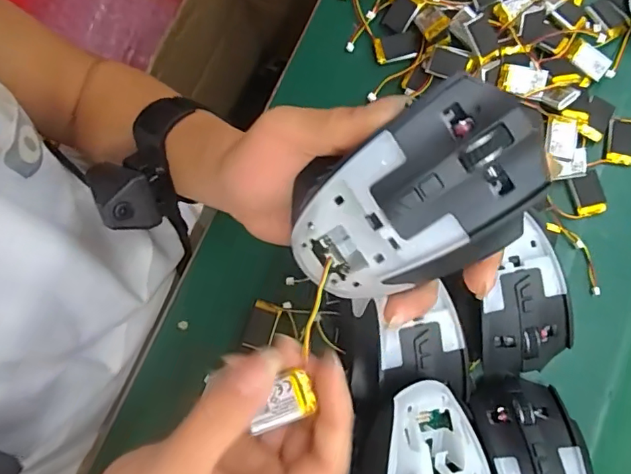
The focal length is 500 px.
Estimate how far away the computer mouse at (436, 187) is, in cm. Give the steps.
Edges: (299, 269), (542, 117)
Real size ~ 11.8 cm
Size in pixels = sqrt((542 - 299)**2 + (269 - 117)**2) = 287 px
Distance = focal length * real size / size in pixels = 500 * 11.8 / 287 = 20.6 cm
